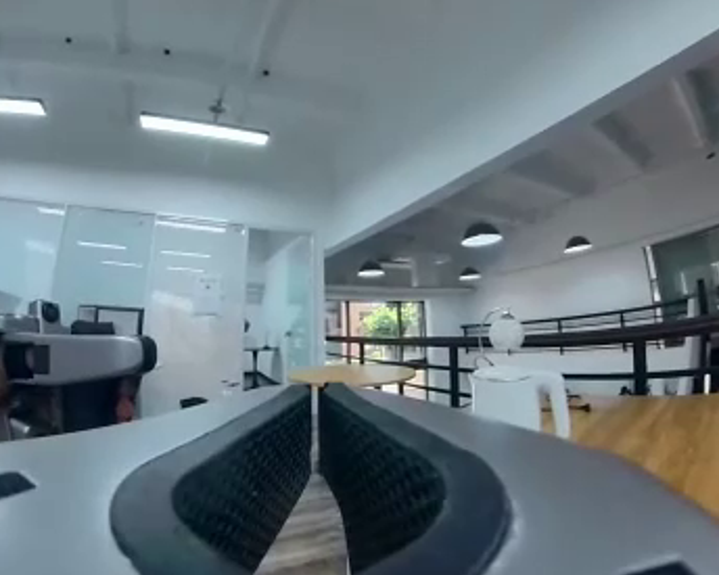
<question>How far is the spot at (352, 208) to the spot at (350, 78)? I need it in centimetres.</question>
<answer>151.4 centimetres</answer>
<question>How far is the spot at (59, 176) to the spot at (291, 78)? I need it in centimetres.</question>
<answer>301.4 centimetres</answer>
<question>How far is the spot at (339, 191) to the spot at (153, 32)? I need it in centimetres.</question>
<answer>285.0 centimetres</answer>
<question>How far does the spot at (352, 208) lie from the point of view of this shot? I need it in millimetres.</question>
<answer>3696 millimetres</answer>
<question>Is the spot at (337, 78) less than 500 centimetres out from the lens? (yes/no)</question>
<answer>Yes</answer>
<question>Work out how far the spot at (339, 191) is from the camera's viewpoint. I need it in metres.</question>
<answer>4.021 metres</answer>
